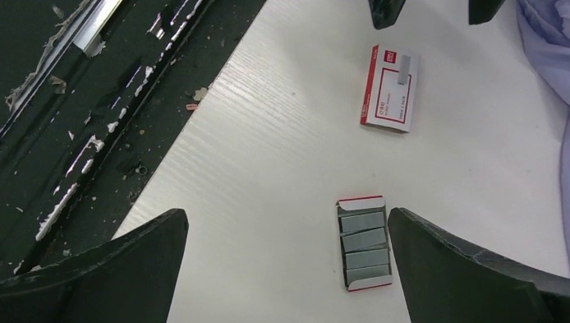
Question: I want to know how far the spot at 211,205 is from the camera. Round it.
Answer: Approx. 27 centimetres

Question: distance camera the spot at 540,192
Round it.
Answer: Approx. 32 centimetres

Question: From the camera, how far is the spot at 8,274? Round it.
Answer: Approx. 25 centimetres

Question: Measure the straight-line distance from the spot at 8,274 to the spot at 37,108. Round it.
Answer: Approx. 12 centimetres

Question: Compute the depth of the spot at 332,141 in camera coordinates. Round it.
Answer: Approx. 29 centimetres

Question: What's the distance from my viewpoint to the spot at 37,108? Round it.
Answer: Approx. 26 centimetres

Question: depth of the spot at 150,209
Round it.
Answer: Approx. 27 centimetres

